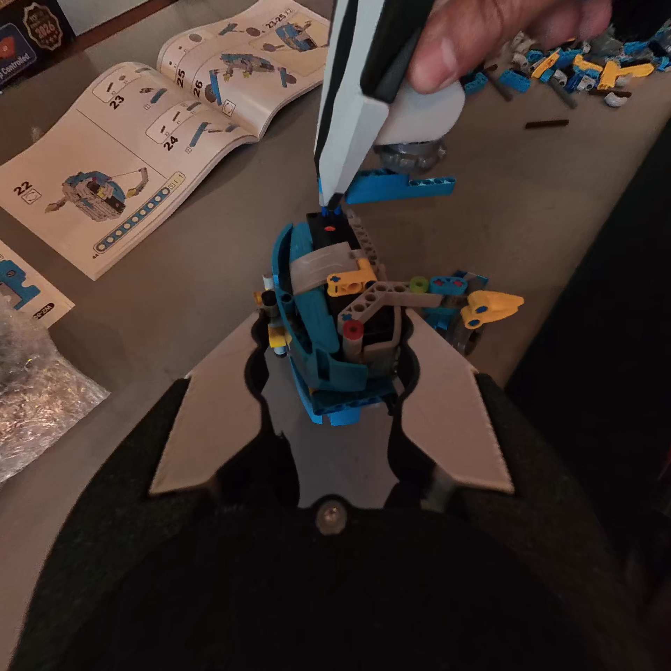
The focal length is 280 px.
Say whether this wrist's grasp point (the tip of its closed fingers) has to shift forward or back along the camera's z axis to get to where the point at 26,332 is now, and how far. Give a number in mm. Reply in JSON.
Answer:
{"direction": "forward", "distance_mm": 21}

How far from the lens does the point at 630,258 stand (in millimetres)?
228

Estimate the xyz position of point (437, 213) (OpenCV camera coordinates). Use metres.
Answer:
(0.091, -0.110, 0.252)

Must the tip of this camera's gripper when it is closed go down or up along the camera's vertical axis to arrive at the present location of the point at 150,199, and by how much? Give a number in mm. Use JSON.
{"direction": "up", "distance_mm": 96}

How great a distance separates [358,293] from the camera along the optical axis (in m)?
0.128

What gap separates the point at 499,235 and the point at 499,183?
0.190 feet

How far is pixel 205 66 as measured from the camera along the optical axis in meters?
0.262

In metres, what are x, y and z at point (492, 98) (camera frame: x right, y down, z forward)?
(0.168, -0.252, 0.300)

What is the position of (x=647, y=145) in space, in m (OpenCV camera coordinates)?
(0.327, -0.199, 0.295)

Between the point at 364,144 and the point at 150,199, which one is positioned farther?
the point at 150,199

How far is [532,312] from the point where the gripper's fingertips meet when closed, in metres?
0.177

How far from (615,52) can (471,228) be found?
1.029 feet

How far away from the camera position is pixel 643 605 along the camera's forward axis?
0.736 ft

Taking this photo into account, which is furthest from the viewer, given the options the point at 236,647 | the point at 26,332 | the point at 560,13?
the point at 26,332

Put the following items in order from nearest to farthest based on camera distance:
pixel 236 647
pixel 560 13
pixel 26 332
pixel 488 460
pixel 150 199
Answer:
pixel 236 647 < pixel 488 460 < pixel 560 13 < pixel 26 332 < pixel 150 199

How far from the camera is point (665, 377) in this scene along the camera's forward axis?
197 mm

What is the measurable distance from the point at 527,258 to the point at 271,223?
223mm

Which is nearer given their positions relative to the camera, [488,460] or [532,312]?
[488,460]

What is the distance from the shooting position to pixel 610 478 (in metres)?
0.175

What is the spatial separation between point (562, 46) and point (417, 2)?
16.30 inches

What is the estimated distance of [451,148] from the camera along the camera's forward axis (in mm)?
275

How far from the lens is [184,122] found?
0.237 m

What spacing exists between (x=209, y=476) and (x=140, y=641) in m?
0.026

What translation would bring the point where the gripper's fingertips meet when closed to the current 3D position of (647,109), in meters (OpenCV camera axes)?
(0.346, -0.236, 0.159)

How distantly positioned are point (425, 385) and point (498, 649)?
0.056 m

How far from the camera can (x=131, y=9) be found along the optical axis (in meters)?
0.299

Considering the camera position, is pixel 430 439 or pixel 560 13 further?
pixel 560 13
